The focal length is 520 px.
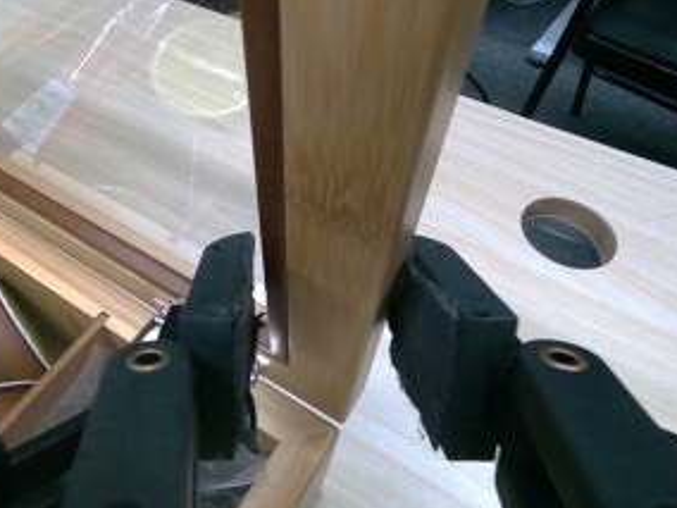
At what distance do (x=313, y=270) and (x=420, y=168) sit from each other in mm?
28

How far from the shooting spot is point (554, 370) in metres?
0.068

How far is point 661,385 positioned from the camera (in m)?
0.248

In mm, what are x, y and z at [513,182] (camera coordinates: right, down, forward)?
(102, -42, 318)

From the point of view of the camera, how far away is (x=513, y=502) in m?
0.070

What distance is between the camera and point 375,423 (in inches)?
8.76

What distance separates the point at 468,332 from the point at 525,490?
0.067 feet

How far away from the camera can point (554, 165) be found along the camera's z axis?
33.1cm

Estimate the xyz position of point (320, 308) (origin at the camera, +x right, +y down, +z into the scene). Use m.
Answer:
(-0.003, 0.010, 0.093)

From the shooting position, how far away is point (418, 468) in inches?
8.42

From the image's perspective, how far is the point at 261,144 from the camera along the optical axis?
2.76 inches

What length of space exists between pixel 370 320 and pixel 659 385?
213mm

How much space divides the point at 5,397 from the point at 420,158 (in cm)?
16.0

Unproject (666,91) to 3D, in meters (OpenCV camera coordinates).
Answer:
(0.497, -0.249, 0.845)

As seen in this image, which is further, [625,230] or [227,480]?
[625,230]

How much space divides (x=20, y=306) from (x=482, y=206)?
0.783 ft

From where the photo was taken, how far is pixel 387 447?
217 millimetres

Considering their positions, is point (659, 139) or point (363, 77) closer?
point (363, 77)

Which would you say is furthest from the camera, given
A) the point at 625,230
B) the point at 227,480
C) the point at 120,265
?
the point at 625,230

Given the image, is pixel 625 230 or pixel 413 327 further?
pixel 625 230

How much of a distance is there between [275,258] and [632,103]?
5.218ft

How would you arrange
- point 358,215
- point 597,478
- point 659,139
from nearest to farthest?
point 597,478 < point 358,215 < point 659,139

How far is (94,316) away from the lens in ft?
0.511
